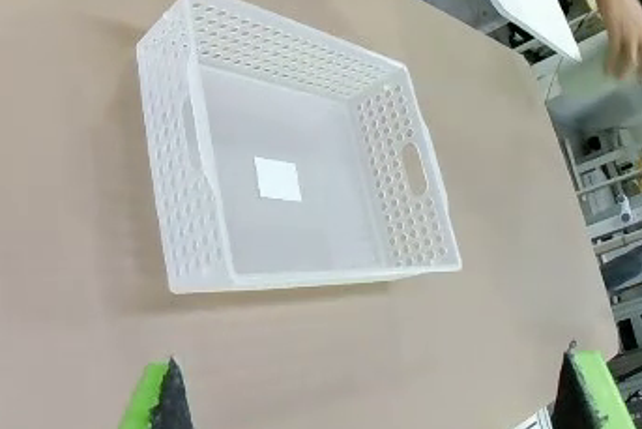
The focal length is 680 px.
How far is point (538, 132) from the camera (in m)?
1.149
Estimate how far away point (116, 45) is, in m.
0.479
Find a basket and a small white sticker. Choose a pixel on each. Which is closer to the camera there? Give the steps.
Basket: at (180, 173), depth ≈ 43.4 cm
Small white sticker: at (279, 178), depth ≈ 57.3 cm
Comparison: 43.4 < 57.3
Answer: basket
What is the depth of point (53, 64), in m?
0.427
